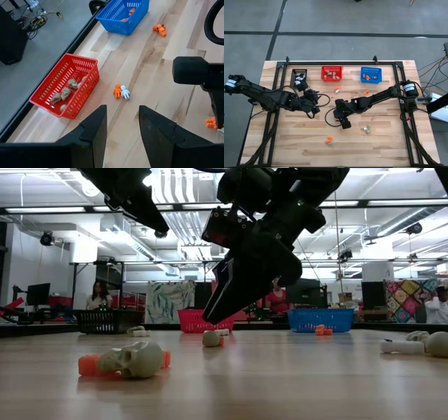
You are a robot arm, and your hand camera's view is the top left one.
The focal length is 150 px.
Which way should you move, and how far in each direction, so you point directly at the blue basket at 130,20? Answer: Right 1.9 inches / up 3.2 inches
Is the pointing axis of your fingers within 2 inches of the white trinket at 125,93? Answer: No
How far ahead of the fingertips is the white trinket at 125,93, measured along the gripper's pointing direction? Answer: 8.2 inches
